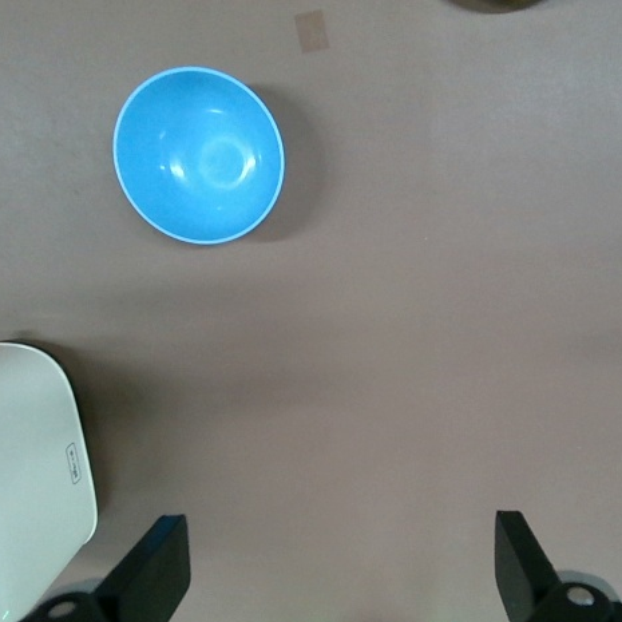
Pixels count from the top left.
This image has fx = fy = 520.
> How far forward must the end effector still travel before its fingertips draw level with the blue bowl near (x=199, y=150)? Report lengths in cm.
The forward distance from the fingertips along the gripper's pointing direction to the blue bowl is 30.2cm.
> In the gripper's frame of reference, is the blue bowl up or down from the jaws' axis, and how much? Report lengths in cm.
In the gripper frame, the vertical correction needed to align with the blue bowl is 19.0cm up.
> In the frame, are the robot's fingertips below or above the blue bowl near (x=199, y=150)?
The robot's fingertips appear below the blue bowl near (x=199, y=150) in the frame.
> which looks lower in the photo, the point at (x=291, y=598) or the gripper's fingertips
In the photo, the point at (x=291, y=598) appears lower than the gripper's fingertips.
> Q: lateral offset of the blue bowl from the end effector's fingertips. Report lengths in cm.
Seen from the wrist camera, the blue bowl is offset from the fingertips by 14.5cm to the left.
